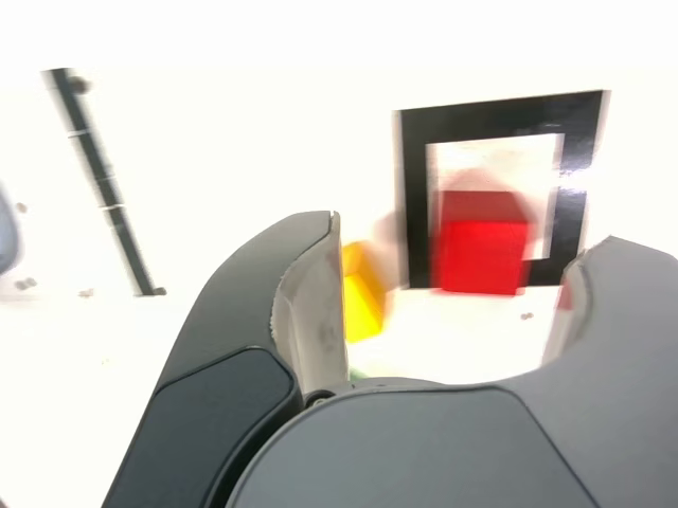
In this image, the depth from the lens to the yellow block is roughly 0.228 m.
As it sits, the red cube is 0.042 m tall.
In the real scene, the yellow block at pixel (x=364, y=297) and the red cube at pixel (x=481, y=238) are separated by 0.071 m, point to point.
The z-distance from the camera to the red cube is 0.191 m.
